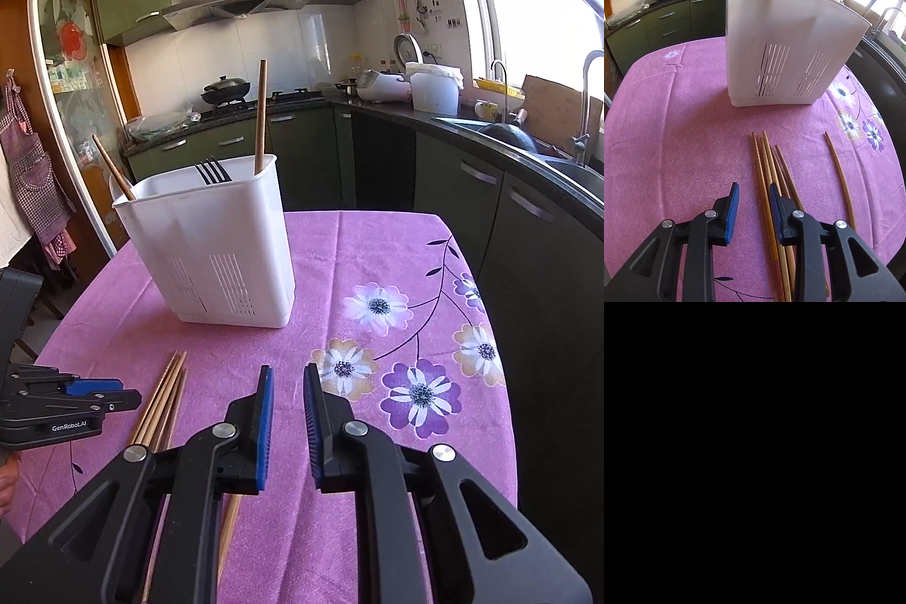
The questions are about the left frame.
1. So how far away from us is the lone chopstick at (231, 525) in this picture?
15.2cm
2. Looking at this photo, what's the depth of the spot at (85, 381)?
18.9cm
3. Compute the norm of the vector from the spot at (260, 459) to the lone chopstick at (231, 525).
14.3cm
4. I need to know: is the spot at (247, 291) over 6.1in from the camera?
Yep
